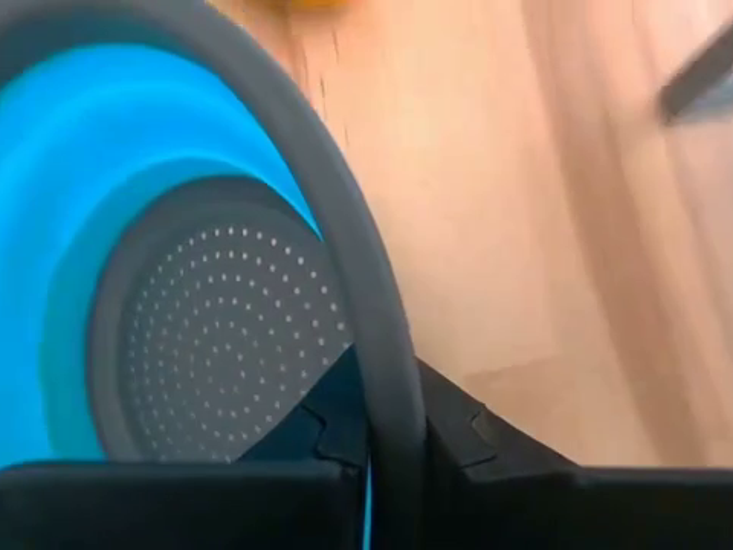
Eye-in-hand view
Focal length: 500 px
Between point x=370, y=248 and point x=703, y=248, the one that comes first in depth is point x=370, y=248.
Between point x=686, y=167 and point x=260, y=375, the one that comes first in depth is point x=260, y=375.
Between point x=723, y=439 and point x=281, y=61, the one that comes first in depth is point x=723, y=439.
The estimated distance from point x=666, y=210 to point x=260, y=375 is 8 in.
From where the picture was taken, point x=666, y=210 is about 9 in away.
